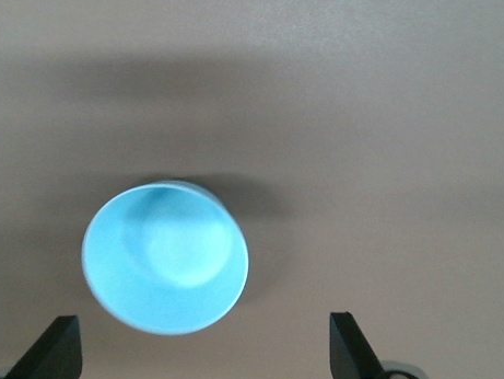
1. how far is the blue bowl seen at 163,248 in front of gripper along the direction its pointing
About 18.6 cm
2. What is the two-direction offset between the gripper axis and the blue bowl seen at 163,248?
Left: 4.6 cm, down: 2.8 cm
